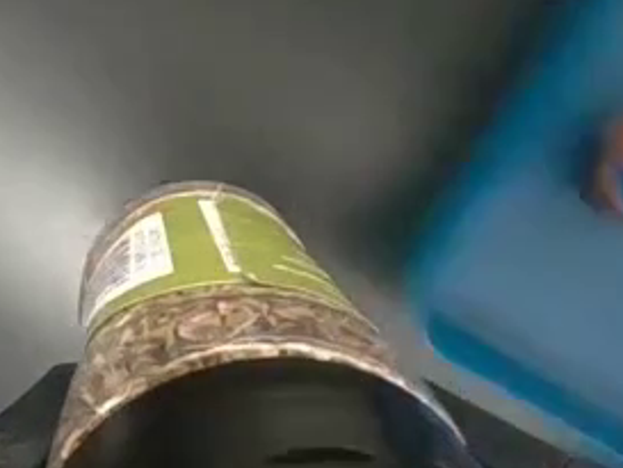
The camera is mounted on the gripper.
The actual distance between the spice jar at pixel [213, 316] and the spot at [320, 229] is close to 0.217 m.
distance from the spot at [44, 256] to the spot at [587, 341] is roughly 0.219 m
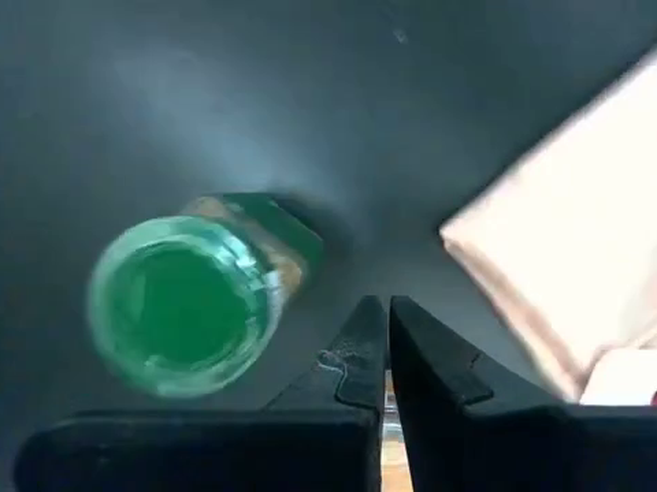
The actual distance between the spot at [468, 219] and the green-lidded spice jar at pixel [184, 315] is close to 0.137 m.
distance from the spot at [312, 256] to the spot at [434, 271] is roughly 0.061 m
